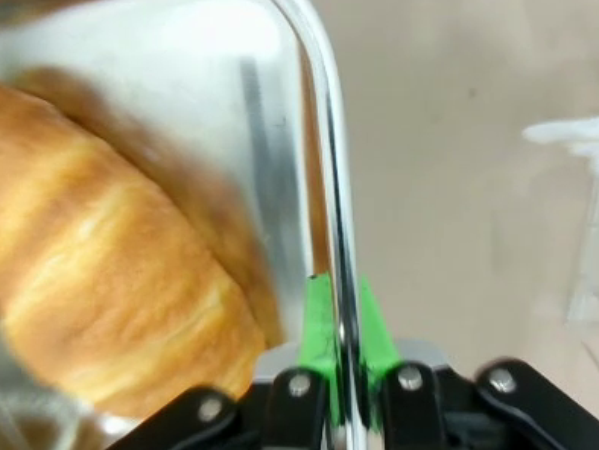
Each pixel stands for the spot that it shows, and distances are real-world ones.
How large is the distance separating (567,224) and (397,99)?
0.138 metres

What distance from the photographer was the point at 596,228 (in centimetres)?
32.7

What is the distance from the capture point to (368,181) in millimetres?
335

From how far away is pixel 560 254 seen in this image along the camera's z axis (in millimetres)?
336

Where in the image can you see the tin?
(183, 46)

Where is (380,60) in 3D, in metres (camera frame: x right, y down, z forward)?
(0.047, -0.095, 0.308)

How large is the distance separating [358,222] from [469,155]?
80mm

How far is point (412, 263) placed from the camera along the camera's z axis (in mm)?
350

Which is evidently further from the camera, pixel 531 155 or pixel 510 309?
pixel 510 309

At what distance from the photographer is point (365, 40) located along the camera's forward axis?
30.5 cm

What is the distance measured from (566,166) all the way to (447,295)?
0.374 ft

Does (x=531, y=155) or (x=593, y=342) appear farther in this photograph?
(x=593, y=342)

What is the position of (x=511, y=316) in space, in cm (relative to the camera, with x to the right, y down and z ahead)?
(14.3, 6.4, 35.6)

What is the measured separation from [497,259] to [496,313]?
0.041 metres

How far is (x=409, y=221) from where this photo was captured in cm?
34.0

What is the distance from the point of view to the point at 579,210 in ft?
1.062

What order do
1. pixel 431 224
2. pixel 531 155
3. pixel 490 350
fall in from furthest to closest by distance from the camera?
pixel 490 350, pixel 431 224, pixel 531 155

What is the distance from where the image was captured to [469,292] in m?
0.353
